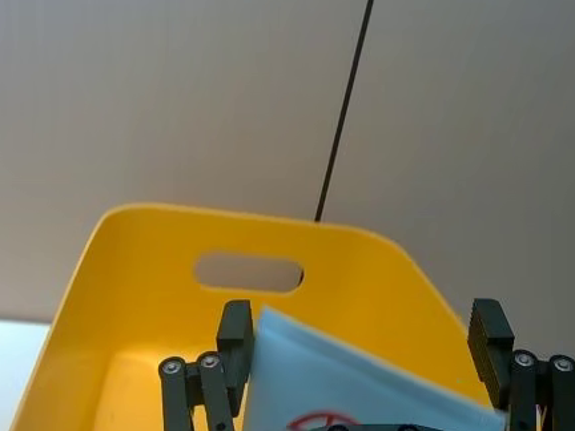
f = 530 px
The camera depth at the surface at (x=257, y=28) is 333 millimeters.
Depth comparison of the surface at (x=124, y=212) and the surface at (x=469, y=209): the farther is the surface at (x=469, y=209).
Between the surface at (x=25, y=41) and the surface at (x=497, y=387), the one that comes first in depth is the surface at (x=497, y=387).
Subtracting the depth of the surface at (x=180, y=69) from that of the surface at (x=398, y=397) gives -197 millimeters.
